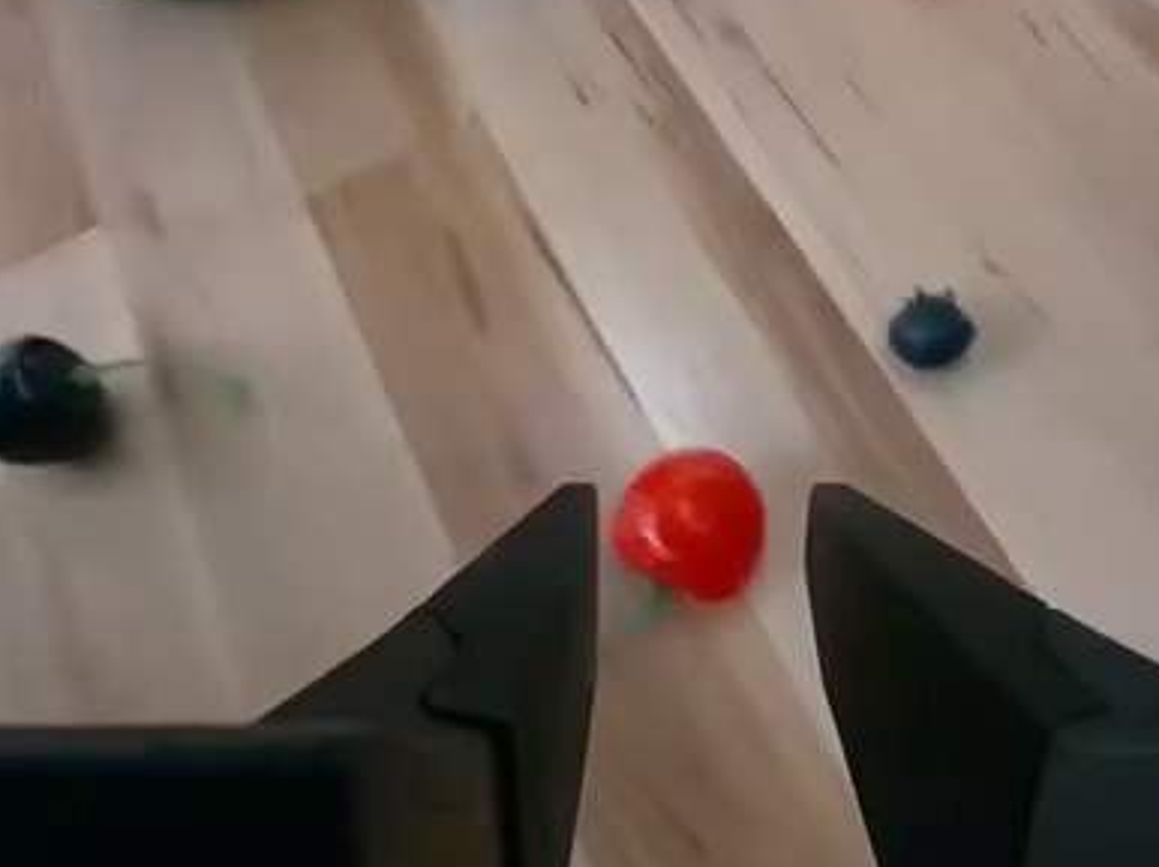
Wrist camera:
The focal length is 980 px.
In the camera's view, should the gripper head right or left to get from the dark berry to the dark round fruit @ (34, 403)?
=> Left
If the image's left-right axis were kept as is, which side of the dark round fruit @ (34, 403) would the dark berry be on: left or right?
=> Right
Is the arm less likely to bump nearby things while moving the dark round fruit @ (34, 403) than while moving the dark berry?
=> No
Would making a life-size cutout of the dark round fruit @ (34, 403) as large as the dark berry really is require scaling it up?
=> No
